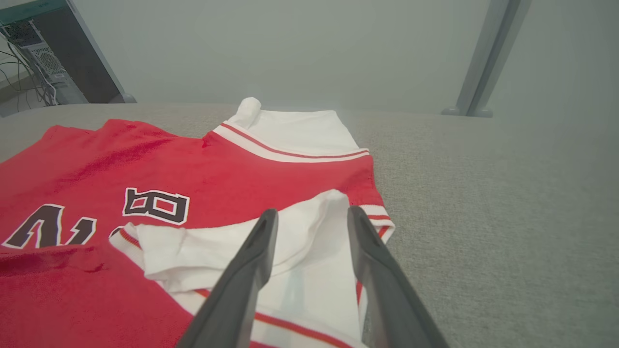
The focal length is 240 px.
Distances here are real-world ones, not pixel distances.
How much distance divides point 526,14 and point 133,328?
2.188 feet

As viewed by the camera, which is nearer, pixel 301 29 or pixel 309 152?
pixel 309 152

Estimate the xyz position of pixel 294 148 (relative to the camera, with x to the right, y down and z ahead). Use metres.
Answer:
(-0.013, -0.024, 0.233)

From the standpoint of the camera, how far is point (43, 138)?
29.6cm

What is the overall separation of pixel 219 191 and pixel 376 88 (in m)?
0.48

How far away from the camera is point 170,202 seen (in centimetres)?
18.5

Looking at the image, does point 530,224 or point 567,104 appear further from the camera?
point 567,104

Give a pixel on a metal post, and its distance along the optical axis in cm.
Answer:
(488, 58), 46.6 cm

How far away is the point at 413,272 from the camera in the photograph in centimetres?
14.6

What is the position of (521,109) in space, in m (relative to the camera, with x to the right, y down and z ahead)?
(0.470, -0.142, 0.513)

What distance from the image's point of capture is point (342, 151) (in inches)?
8.88

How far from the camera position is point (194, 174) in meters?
0.21

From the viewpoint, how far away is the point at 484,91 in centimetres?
50.7

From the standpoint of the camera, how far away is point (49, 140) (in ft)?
0.95

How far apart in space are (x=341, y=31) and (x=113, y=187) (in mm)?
481

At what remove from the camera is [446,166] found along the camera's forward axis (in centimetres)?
21.8

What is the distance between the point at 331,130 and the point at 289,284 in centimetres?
17.5

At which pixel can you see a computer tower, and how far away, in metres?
(45, 63), 0.895 metres

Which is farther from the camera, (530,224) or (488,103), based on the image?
(488,103)
